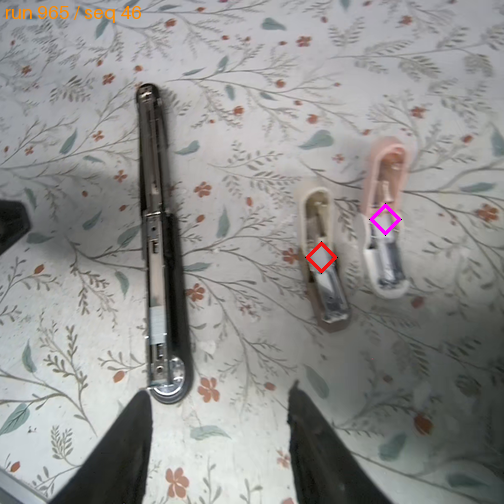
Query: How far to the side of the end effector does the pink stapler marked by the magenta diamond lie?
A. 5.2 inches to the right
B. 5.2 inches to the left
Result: A
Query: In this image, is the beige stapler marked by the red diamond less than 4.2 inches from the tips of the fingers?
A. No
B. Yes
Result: A
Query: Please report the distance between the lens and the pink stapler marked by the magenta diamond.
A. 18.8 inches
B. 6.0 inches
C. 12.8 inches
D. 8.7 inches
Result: D
